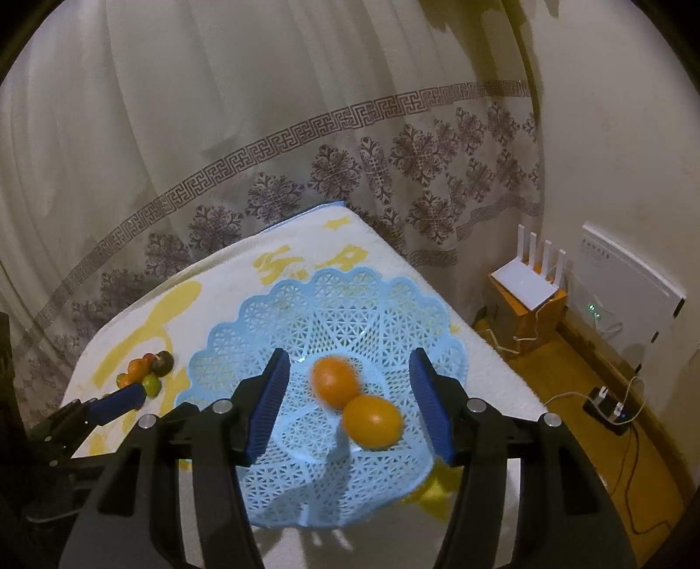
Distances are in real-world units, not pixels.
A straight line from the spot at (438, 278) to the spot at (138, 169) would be 32 inches long.
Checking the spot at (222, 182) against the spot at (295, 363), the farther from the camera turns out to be the spot at (222, 182).
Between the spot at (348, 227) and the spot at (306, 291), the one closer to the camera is the spot at (306, 291).
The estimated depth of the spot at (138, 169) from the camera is 17 inches.
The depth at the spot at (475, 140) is 25 inches.
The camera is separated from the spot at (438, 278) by 29 inches.
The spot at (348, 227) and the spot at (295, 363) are 10 inches apart.
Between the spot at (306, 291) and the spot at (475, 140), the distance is 28 inches.
